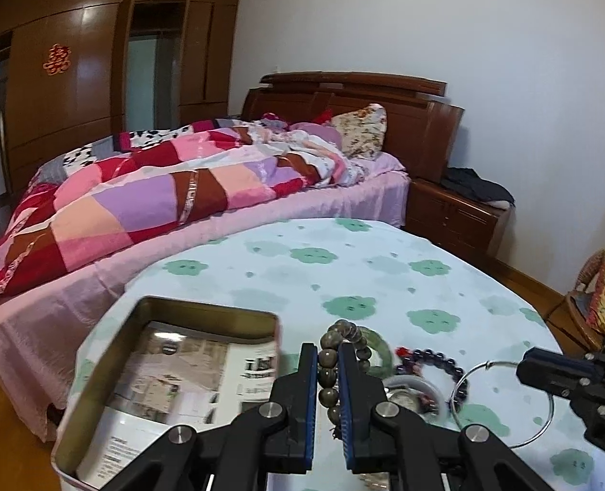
Distance of the printed sheet near column 168, row 376 from the lens? Measure in cm. Answer: Roughly 23.1 centimeters.
Give me the depth of the jade-ringed watch near column 409, row 395. Measure in cm. Answer: Roughly 21.4 centimeters.
So which is further, the patchwork quilt near column 153, row 200 or the nightstand near column 459, row 219? Answer: The nightstand.
Quick one: depth of pixel column 487, row 154? Measure in cm. Answer: Roughly 142.3 centimeters.
What's the distance between pixel column 274, row 177 and the nightstand near column 459, row 219? Measure in cm. Answer: Roughly 92.7 centimeters.
Ranking pixel column 498, row 173 and pixel column 274, row 177 by distance from the camera, which comes out farther? Answer: Pixel column 498, row 173.
Find the difference in distance from the camera, pixel column 194, row 100 versus pixel column 188, row 288. Measure in cm. Answer: Roughly 250.5 centimeters.
